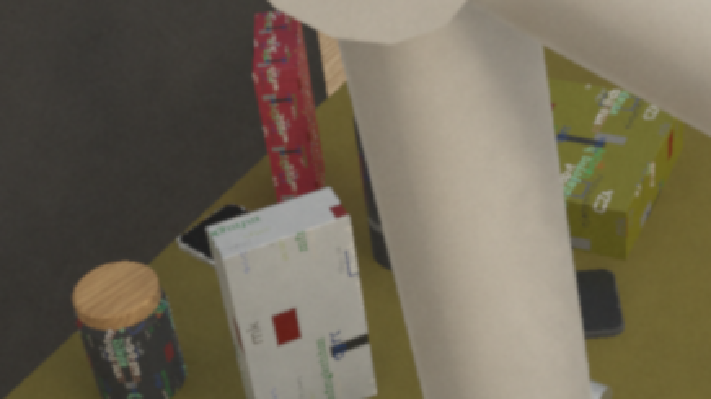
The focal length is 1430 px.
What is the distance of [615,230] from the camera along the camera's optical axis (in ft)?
3.821

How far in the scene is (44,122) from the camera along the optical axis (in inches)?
59.73

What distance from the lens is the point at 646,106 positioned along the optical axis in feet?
4.138

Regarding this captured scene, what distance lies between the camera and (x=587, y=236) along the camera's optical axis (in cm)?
118.3

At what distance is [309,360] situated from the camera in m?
1.045

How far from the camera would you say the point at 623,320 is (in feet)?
3.657

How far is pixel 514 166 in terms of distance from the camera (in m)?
0.454

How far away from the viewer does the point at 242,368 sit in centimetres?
106.3

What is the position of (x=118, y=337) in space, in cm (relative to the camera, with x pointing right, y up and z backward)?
(-17.4, -10.2, -105.5)

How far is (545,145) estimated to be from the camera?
0.464 metres
